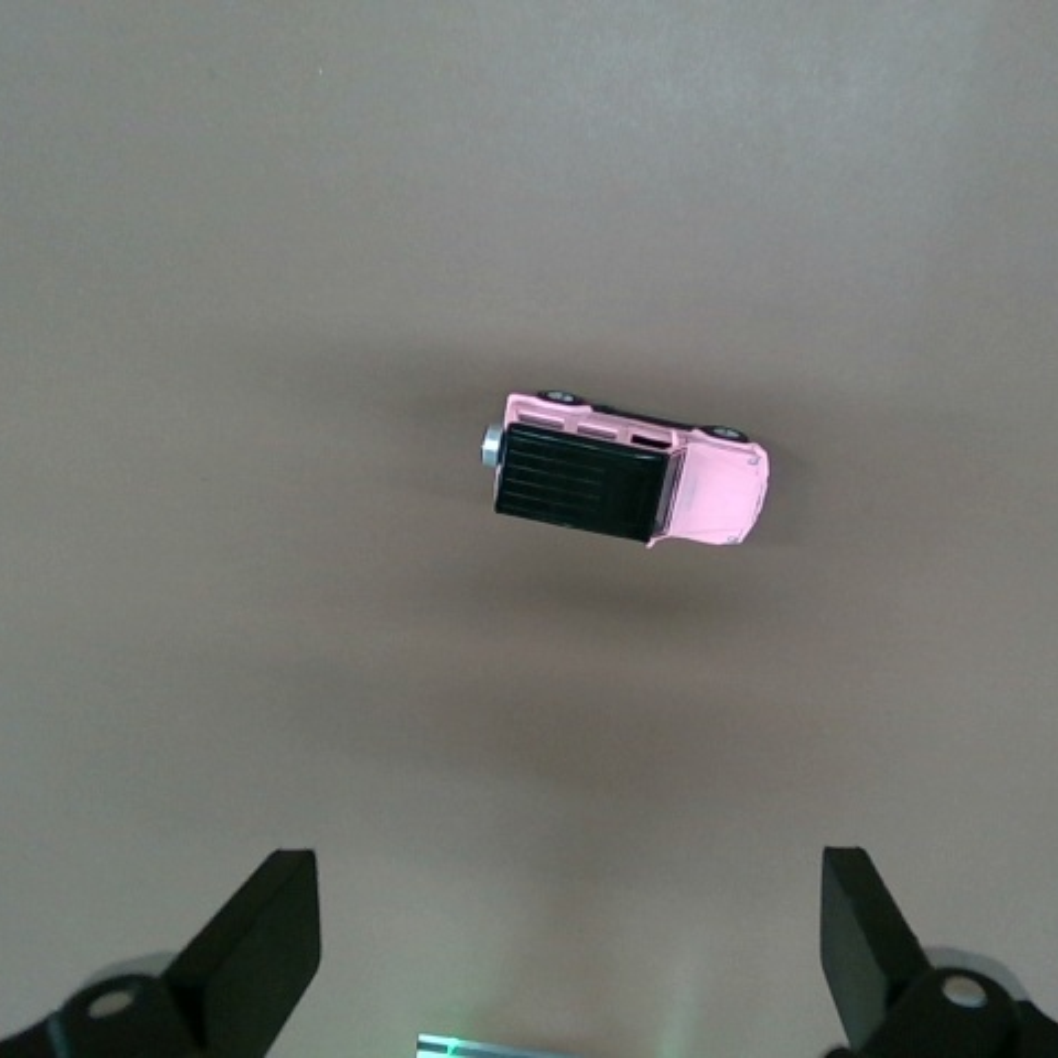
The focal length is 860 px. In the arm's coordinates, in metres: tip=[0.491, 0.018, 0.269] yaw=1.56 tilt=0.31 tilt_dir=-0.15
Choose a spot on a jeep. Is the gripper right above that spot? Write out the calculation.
Jeep: at (624, 472)
Going straight down, the gripper lands at: (622, 479)
Offset right in the image ~ 0.001 m
Offset up in the image ~ 0.003 m
Image right, in the arm's axes = (cos(yaw), sin(yaw)) = (cos(1.56), sin(1.56)) = (0.011, 1.000)
Image up, in the arm's axes = (-sin(yaw), cos(yaw)) = (-1.000, 0.011)
Move = offset right * image right + offset up * image up = 0.001 * (0.011, 1.000) + 0.003 * (-1.000, 0.011) = (-0.003, 0.001) m
New position = tip + move = (0.491, 0.018) + (-0.003, 0.001) = (0.488, 0.019) m
Distance to move = sqrt((-0.003)**2 + 0.001**2) = 0.003 m
Lined up (within 0.02 m)? 0.003 < 0.02, so yes
